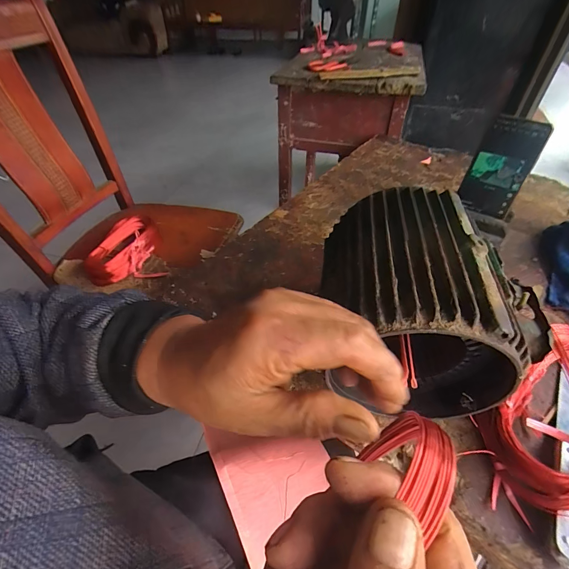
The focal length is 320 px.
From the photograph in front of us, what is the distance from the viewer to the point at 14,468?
0.168 meters

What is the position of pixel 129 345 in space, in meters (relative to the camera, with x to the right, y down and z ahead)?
(-0.111, 0.043, 0.224)

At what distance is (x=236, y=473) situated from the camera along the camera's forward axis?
0.432m

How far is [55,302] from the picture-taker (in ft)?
0.956

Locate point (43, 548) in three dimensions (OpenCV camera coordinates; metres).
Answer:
(-0.129, 0.142, 0.165)

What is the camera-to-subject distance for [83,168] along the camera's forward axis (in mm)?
876

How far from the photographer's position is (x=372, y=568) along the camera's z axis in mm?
107

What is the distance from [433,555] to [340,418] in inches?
2.26

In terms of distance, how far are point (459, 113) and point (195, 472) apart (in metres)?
1.339

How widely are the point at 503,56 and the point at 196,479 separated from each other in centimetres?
143.1

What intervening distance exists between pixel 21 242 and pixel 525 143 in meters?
1.007

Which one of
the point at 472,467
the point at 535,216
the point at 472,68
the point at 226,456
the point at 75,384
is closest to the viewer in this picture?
the point at 75,384

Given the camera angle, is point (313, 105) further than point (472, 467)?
Yes

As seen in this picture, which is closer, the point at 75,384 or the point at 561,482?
the point at 75,384

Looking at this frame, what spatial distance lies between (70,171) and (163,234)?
0.928 ft

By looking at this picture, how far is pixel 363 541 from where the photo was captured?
0.378ft

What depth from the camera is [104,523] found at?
0.187 meters

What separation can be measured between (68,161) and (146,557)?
3.124ft

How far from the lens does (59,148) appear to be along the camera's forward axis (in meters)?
0.826

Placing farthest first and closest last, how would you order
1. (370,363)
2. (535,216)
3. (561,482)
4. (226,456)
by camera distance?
1. (535,216)
2. (226,456)
3. (561,482)
4. (370,363)

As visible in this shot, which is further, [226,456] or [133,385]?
[226,456]

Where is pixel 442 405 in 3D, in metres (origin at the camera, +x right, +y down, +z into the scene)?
(0.169, 0.131, 0.347)

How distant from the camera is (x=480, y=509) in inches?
12.07
